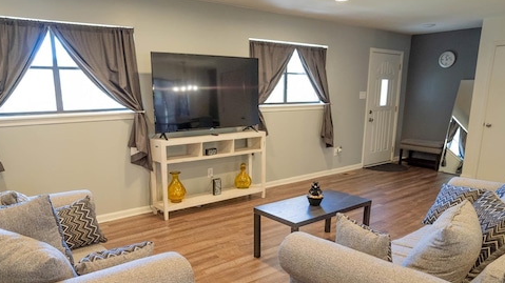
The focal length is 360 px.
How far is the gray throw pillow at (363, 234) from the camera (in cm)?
158.9
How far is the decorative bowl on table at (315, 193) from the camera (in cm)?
303.9
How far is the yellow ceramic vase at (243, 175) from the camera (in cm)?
460.9
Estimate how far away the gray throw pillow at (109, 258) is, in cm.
153.1
